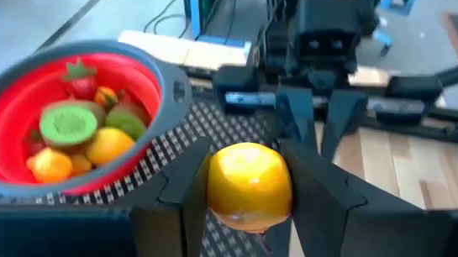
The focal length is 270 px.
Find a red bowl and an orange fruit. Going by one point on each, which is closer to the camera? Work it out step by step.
Red bowl: at (1, 164), depth ≈ 25.3 cm
Orange fruit: at (249, 183), depth ≈ 8.4 cm
Comparison: 8.4 < 25.3
Closer to the camera: orange fruit
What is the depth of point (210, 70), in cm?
59.1
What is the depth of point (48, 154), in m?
0.245
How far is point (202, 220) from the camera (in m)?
0.089
